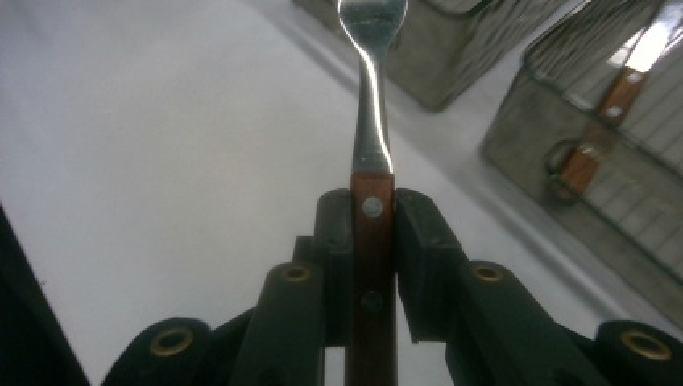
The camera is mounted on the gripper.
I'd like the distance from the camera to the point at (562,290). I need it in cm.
Roughly 17.8 centimetres.

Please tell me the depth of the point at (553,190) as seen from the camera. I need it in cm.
Close to 17.2 centimetres.

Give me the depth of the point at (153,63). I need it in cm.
Around 25.8 centimetres.

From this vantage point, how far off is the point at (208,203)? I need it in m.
It's about 0.214 metres away.

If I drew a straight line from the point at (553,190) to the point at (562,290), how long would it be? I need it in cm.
That's roughly 5.2 centimetres.

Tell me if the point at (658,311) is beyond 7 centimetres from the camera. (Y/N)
Y.

